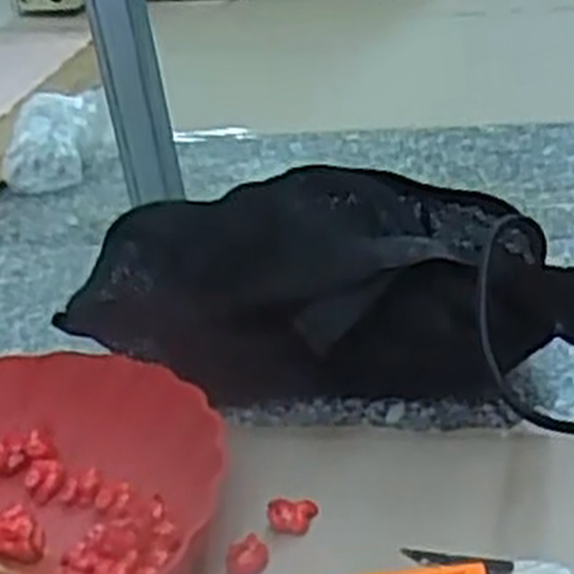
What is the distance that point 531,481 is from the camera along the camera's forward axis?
515 millimetres

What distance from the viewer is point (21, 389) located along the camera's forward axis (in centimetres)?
62.7

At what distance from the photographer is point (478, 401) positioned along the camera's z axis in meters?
0.594

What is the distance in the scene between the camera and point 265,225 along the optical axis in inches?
22.66

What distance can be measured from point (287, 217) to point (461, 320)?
106mm

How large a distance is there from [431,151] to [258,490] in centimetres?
47.6

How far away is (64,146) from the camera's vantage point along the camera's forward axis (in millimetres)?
1037

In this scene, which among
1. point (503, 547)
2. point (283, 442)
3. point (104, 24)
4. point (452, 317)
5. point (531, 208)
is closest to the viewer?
point (503, 547)

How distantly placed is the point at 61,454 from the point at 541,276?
0.909 feet

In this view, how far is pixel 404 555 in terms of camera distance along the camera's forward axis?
49.9 cm

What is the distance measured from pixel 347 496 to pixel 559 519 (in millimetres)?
105

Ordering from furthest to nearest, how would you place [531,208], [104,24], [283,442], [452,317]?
1. [531,208]
2. [104,24]
3. [283,442]
4. [452,317]

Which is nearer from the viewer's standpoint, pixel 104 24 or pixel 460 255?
pixel 460 255

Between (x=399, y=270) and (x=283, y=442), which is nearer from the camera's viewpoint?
(x=399, y=270)

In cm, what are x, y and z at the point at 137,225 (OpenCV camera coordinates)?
(-8.2, -3.4, 63.2)

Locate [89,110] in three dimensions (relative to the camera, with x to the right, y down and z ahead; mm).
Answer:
(-181, -163, 1052)

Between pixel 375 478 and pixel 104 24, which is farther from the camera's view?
pixel 104 24

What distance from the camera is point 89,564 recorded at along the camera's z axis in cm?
51.4

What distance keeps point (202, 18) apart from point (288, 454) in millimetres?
1090

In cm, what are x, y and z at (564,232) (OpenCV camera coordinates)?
(19.4, -3.8, 77.0)

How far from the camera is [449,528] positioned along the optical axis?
0.506 metres

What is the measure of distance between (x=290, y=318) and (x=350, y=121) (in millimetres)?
1069

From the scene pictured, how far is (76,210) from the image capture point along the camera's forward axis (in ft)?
3.217
